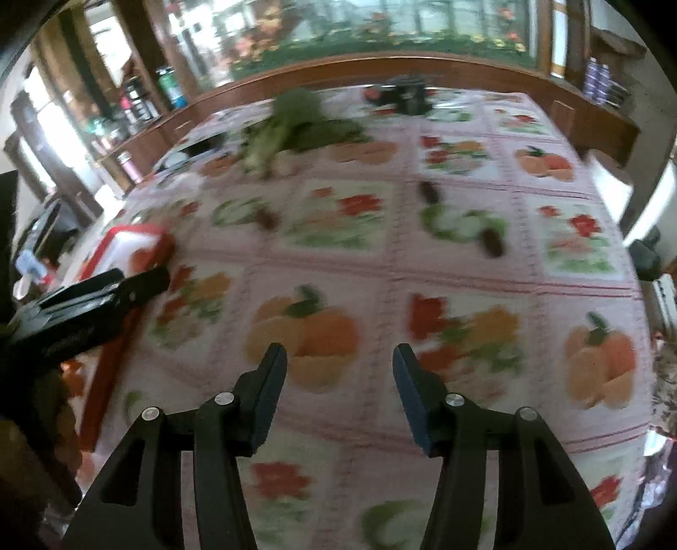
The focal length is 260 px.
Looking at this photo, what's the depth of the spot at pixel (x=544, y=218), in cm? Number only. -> 18.8
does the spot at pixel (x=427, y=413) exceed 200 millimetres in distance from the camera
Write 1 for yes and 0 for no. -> 0
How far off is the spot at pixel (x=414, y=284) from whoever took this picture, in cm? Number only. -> 19.1
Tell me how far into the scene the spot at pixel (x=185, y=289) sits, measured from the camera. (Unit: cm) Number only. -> 23.5
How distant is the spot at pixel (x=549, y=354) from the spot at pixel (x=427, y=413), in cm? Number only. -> 13.9
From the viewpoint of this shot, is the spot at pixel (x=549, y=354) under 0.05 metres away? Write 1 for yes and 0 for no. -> 0
